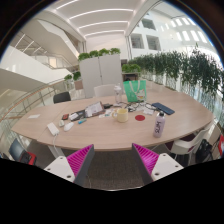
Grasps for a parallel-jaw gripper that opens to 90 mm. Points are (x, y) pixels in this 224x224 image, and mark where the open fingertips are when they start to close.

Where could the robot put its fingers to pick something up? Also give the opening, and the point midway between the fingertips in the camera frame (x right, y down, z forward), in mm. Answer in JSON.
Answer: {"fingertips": [[153, 118], [164, 115]], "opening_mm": 86, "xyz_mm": [288, 34, 478]}

